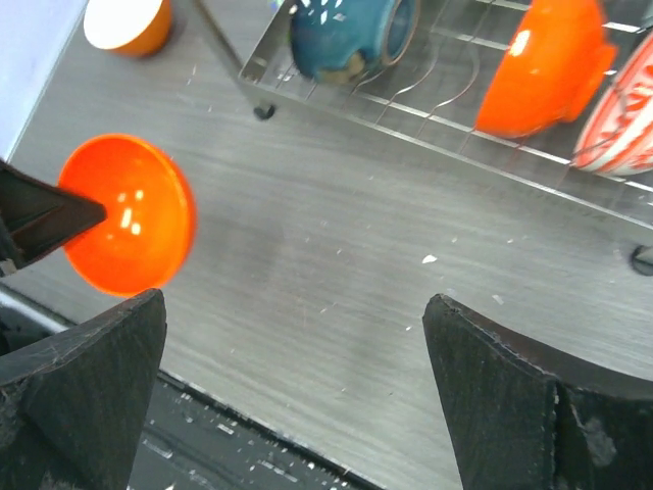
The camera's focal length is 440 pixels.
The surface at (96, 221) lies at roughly 32.6 centimeters from the camera.
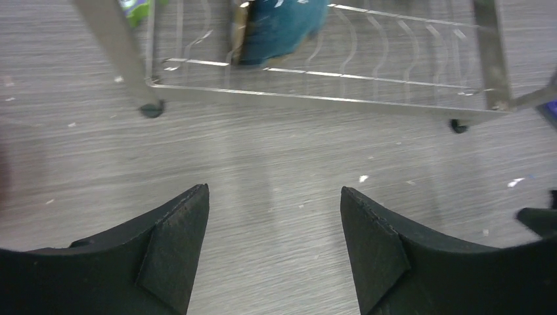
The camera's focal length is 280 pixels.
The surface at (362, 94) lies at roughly 34.8 centimeters from the camera.
